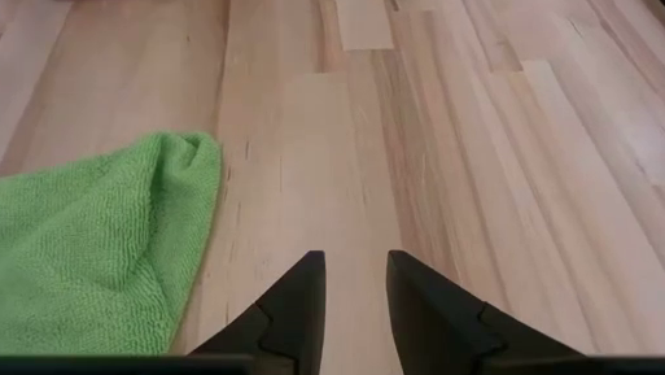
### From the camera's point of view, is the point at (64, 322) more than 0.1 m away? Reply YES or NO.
YES

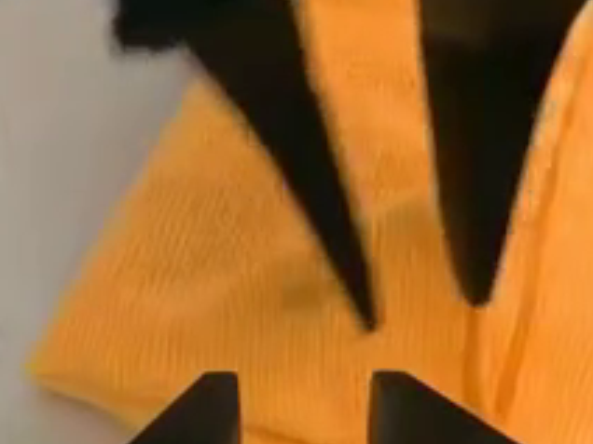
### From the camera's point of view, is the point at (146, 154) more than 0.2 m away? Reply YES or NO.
YES

